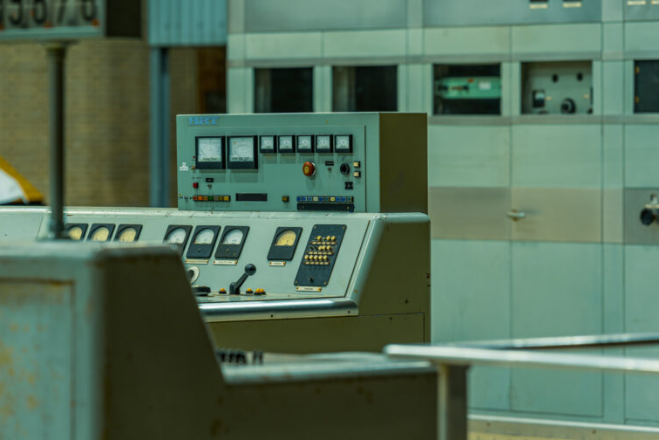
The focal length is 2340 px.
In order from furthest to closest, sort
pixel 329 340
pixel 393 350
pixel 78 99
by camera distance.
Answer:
pixel 78 99 > pixel 329 340 > pixel 393 350

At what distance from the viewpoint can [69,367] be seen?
5614 mm

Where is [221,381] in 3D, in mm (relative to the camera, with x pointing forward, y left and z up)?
(5944, 274, -409)

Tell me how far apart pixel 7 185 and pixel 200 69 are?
8841 mm

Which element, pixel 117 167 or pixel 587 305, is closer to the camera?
pixel 587 305

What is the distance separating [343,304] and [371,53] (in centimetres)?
550

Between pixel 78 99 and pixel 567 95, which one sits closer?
pixel 567 95

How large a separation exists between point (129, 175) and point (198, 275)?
40.0 ft

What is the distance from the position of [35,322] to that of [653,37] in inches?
381

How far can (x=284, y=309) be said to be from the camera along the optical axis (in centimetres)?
1054

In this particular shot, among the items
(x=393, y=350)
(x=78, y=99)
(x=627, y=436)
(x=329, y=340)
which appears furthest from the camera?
(x=78, y=99)

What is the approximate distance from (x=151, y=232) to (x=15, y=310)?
6638 mm

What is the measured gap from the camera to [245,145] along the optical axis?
12.5 meters

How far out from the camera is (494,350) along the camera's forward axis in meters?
5.56

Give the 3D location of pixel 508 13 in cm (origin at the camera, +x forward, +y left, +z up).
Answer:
(1551, -119, 137)

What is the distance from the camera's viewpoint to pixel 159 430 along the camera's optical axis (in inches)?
225

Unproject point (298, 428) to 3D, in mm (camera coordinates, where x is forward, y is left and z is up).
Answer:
(6128, 81, -545)

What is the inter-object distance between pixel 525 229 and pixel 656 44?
1.55 metres

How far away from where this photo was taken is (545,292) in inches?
606

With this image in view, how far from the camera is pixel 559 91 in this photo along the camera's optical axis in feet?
50.6

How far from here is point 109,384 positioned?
5546 mm

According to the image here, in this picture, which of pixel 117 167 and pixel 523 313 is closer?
pixel 523 313

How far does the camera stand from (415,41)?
15.9m
